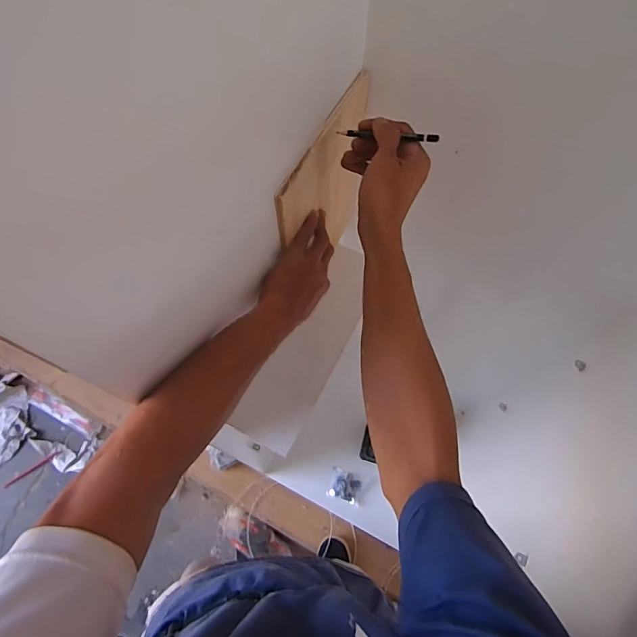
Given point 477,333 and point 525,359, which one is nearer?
point 525,359

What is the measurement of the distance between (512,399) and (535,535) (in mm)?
254

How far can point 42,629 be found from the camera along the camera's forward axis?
0.25 metres

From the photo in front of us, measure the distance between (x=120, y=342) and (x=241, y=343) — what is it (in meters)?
0.16

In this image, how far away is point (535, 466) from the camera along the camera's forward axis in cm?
83.0

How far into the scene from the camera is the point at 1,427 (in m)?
1.44

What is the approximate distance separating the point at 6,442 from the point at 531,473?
154.4cm

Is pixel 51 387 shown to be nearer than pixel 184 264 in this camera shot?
No

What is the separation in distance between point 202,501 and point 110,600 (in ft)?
3.93

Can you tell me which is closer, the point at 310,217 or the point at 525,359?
the point at 310,217

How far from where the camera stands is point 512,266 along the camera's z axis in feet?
2.87

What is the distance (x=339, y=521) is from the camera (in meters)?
1.29

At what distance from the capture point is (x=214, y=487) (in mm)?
1389

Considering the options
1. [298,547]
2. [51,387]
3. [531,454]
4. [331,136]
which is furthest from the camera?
[51,387]

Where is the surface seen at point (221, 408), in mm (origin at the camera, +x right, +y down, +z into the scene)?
(-90, 83, 404)

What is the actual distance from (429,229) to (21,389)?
4.727 feet

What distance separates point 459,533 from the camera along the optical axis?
1.054ft

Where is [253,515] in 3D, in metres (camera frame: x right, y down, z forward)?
(-0.196, 0.592, 1.311)

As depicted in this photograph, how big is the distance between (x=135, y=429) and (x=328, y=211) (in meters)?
0.41

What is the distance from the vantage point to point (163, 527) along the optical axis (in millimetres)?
1356

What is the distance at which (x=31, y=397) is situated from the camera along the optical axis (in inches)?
58.21

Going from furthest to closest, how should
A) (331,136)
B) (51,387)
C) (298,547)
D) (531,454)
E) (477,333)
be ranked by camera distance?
1. (51,387)
2. (298,547)
3. (477,333)
4. (531,454)
5. (331,136)

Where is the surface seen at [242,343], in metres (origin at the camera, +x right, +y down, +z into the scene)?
(-0.077, 0.026, 0.443)
